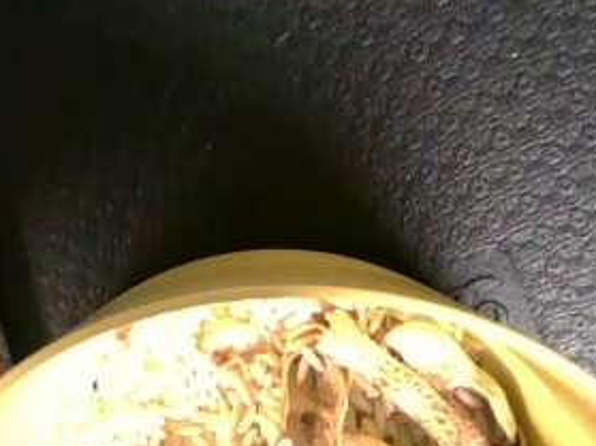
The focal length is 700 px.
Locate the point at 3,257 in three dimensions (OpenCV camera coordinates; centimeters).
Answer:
(-5.8, 0.7, 12.9)

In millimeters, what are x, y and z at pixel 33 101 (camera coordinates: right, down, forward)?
(-48, -22, 120)

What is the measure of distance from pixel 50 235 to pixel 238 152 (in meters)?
0.04

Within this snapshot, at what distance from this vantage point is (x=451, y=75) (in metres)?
0.12

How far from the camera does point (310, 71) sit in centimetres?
12.3

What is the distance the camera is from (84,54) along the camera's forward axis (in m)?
0.12

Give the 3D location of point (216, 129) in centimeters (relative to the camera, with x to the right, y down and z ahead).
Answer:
(-1.5, -1.7, 12.5)

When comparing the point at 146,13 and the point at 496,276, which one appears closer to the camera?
the point at 146,13

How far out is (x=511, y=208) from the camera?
0.13 meters

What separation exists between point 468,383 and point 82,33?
9.1 centimetres

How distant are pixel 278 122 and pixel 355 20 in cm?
2.1

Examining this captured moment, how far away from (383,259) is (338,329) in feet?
0.06

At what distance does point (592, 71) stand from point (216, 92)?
0.204 ft

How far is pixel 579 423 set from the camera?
117 mm

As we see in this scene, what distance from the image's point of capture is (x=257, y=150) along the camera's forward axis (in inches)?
4.99

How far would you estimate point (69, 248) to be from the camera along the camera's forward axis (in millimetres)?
130

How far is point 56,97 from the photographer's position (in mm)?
120

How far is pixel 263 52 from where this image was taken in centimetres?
12.1

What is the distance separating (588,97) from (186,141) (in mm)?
68
